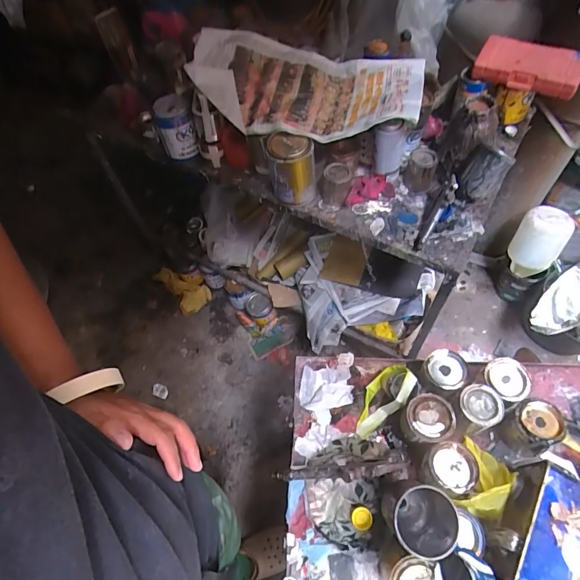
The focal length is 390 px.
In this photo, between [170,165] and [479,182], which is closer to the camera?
[479,182]

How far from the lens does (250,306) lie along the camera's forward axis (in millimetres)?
1521

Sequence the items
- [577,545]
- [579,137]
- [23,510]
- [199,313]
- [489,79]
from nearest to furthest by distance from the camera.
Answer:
[23,510], [577,545], [489,79], [579,137], [199,313]

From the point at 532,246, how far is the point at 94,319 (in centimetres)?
175.4

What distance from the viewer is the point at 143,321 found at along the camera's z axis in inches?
65.14

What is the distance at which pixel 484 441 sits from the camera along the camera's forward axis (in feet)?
2.208

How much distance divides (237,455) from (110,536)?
114.9 centimetres

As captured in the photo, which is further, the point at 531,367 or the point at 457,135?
the point at 457,135

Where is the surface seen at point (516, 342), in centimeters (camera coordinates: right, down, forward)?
(85.8, 19.8, 148.9)

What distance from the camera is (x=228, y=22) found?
1020mm

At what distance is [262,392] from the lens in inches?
57.50

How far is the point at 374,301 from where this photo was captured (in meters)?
1.307

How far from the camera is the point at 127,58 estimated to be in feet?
3.639

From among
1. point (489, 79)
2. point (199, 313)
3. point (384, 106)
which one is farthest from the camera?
point (199, 313)

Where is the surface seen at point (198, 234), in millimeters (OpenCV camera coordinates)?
(-376, -226, 1609)

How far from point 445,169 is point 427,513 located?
2.386ft

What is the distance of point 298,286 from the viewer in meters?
1.407

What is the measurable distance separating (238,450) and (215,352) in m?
0.382

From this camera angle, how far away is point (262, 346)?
1.570m

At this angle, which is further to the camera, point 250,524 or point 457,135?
point 250,524

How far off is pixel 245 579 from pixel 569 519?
88.9cm

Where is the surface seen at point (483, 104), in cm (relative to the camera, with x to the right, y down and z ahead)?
(41.5, -39.8, 84.5)

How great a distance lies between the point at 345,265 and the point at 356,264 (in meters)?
0.038
